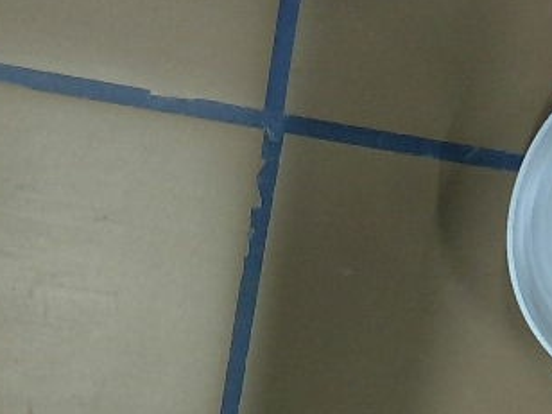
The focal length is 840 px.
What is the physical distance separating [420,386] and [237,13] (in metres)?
0.226

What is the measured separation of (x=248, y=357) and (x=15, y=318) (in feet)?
0.409

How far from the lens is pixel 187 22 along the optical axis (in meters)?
0.421

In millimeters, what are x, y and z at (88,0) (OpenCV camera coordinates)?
(-89, -99, 420)

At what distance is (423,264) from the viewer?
0.450 meters

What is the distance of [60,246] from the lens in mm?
449

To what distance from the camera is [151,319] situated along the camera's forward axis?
0.459 meters

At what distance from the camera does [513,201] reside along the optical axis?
1.369 ft

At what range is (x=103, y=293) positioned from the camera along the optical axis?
17.92 inches

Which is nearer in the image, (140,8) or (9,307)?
(140,8)

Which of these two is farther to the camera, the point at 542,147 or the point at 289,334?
the point at 289,334

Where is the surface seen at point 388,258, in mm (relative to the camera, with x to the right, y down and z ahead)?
(60, 28, 450)

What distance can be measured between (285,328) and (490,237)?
4.81 inches

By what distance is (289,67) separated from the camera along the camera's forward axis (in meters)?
0.425

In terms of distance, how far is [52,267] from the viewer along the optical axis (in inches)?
17.81

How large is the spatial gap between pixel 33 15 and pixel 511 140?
0.246m

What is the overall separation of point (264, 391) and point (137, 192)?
5.14 inches

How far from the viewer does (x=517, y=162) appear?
1.430 feet

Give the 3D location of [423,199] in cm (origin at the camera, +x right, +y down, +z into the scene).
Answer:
(7.9, -0.4, 44.2)

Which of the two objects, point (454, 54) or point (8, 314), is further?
point (8, 314)

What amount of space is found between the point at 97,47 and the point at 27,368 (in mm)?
177
